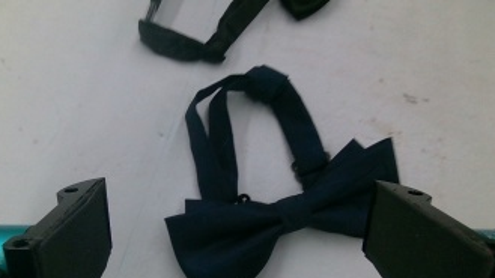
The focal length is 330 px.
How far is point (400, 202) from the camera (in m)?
0.08
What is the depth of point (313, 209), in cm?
16.2
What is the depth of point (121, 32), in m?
0.21
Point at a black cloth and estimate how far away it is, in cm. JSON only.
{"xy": [227, 229], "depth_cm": 15.9}
